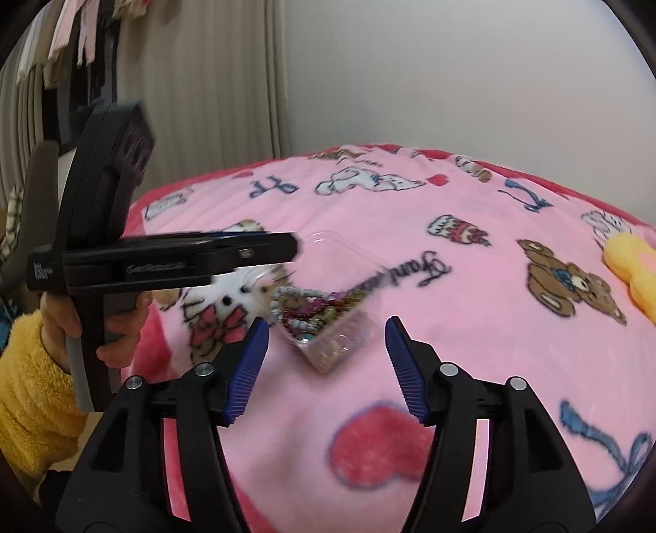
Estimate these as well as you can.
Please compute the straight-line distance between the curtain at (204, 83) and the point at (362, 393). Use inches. 80.4 inches.
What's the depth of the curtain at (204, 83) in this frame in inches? 53.0 inches.
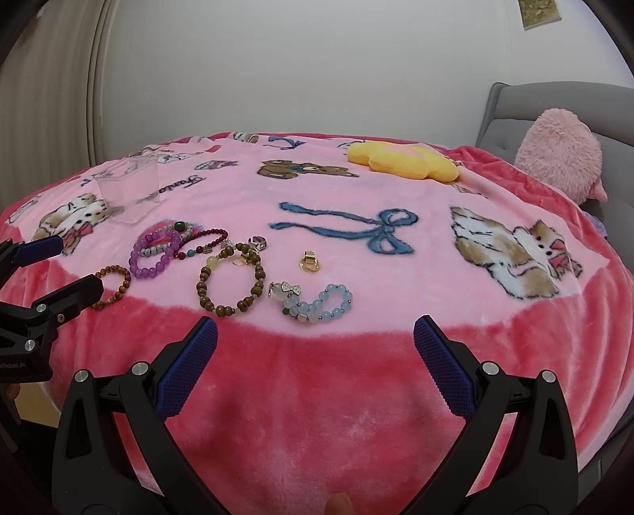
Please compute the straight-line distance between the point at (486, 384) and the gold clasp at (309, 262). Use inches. 7.3 inches.
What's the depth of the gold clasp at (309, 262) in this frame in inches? 9.0 inches.
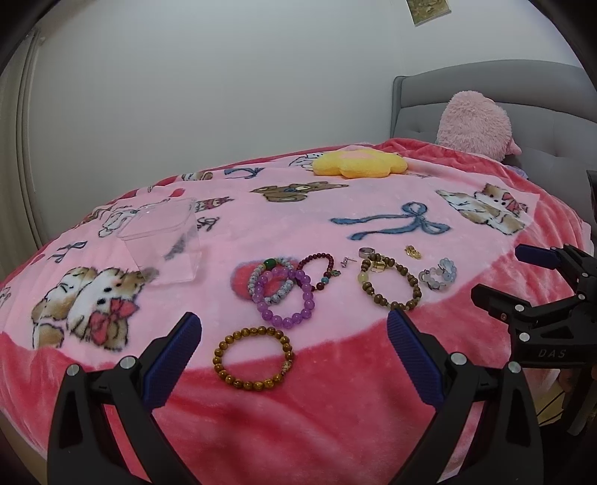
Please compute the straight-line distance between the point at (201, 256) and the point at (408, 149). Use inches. 37.8 inches.
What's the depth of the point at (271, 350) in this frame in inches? 6.9 inches.
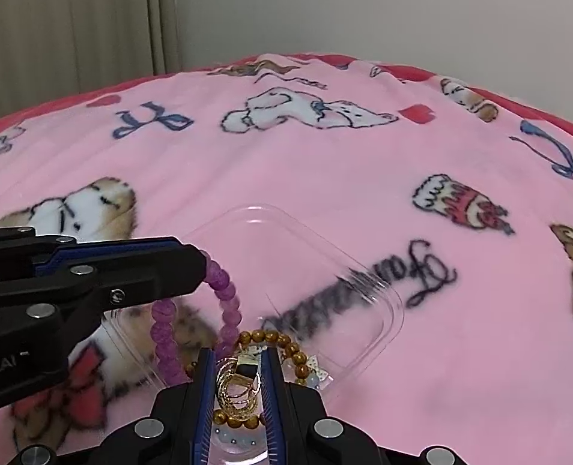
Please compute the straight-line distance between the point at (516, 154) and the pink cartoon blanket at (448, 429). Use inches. 19.2 inches.
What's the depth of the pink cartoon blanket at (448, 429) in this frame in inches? 6.4 inches.
